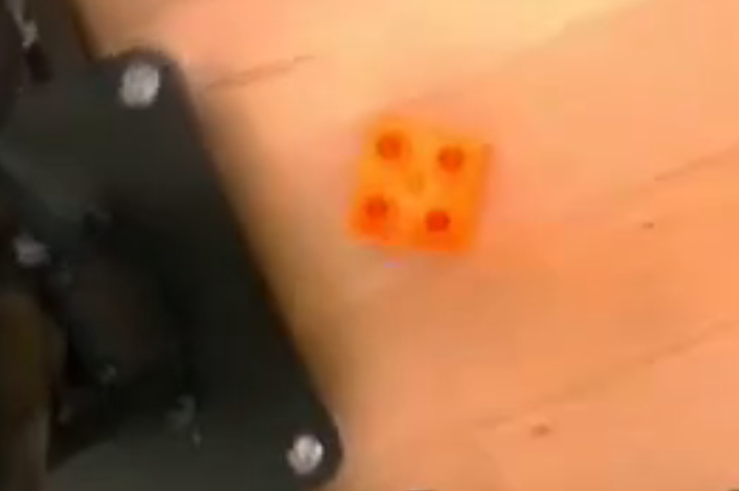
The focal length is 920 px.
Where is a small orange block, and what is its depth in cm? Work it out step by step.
Pixel: (421, 179)
Edges: (354, 172), (487, 198)
Size in pixels = √((487 − 354)² + (198 − 172)²) = 136 px
True size ≈ 3.7 cm
Depth = focal length × true size / size in pixels = 920 × 3.7 / 136 = 25.0 cm
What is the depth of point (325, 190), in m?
0.270
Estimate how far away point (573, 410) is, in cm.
28.3
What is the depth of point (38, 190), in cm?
24.5
